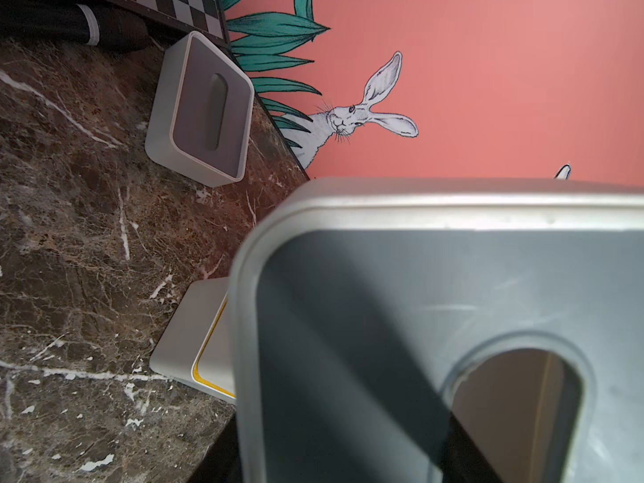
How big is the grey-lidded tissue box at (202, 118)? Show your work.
Actual size ~ 19.1 cm
Opposite edges: (190, 177), (218, 48)
Apparent size = sqrt((218 - 190)**2 + (177 - 48)**2) = 132 px
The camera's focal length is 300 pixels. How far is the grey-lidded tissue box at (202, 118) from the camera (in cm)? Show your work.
Distance from the camera = focal length * actual size / apparent size = 300 * 19.1 / 132 = 43.4 cm
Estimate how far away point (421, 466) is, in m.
0.074
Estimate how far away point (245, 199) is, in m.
0.549
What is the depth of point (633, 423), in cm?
7.8
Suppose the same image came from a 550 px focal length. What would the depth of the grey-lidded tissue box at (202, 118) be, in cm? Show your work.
Distance from the camera = focal length * actual size / apparent size = 550 * 19.1 / 132 = 79.6 cm
